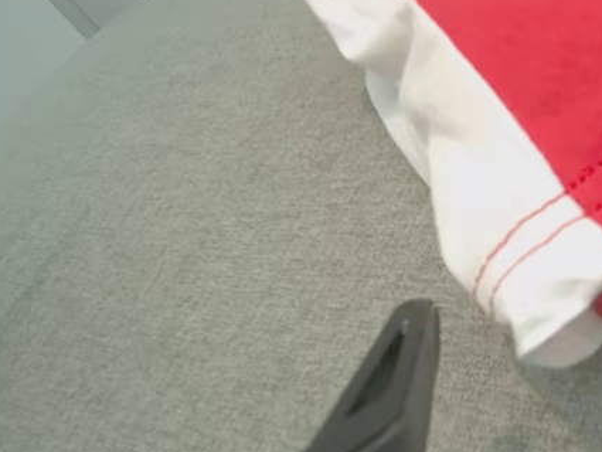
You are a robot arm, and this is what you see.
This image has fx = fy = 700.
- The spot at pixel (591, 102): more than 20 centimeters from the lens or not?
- no
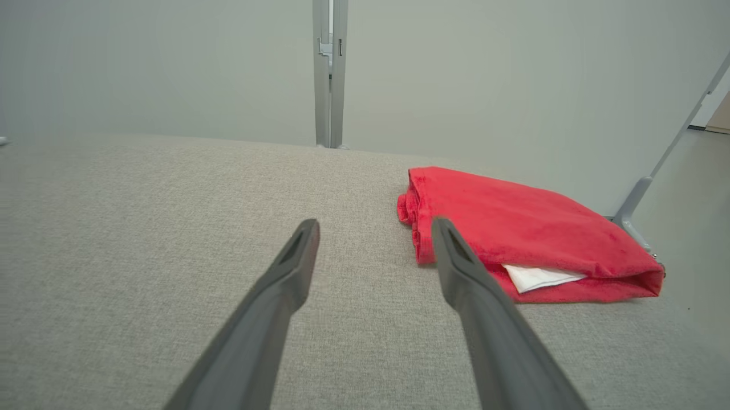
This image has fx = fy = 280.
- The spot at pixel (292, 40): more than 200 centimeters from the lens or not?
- no
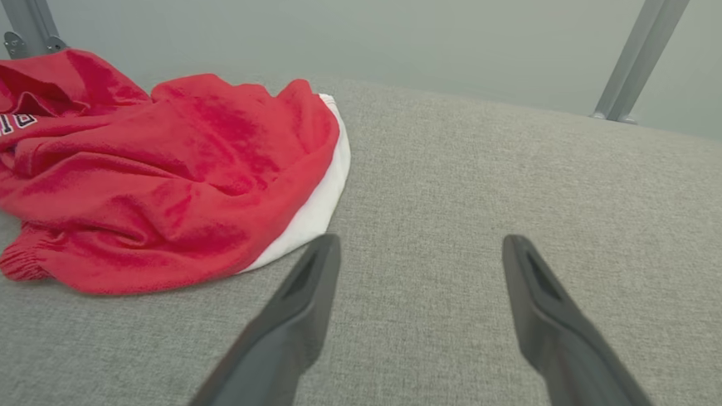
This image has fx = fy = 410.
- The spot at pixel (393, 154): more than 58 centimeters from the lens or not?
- no
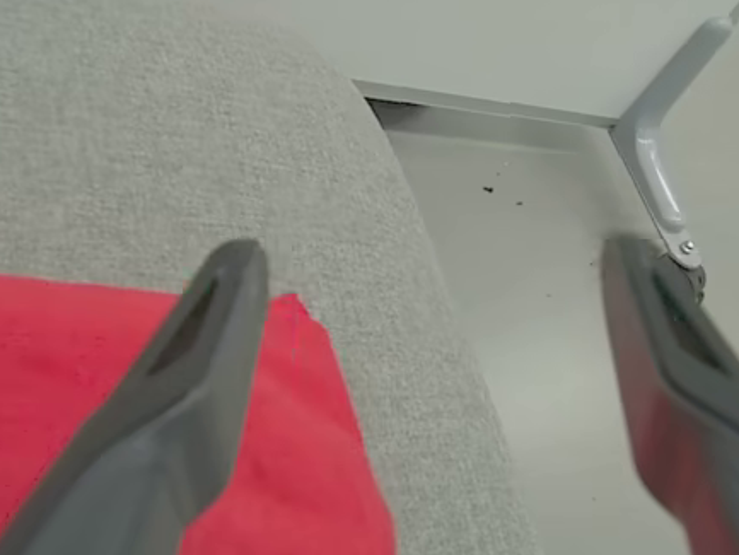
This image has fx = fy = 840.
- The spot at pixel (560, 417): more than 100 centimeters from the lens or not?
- no
